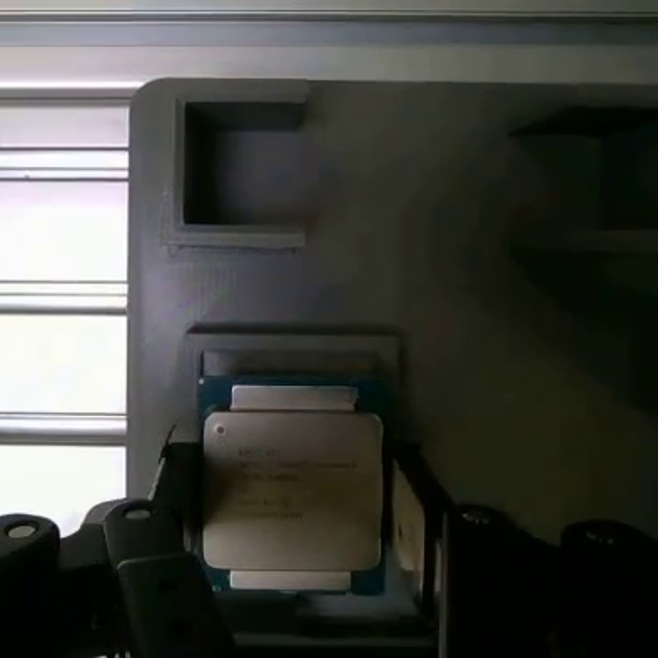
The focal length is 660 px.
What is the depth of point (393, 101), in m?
0.187
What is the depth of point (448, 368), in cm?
18.8
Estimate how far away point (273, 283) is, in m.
0.187
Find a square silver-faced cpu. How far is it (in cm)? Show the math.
Pixel: (293, 498)
Opposite edges: (291, 587), (294, 410)
Apparent size = √((294 − 291)² + (587 − 410)²) = 177 px
Real size ≈ 4.2 cm
Distance = focal length × real size / apparent size = 660 × 4.2 / 177 = 15.7 cm
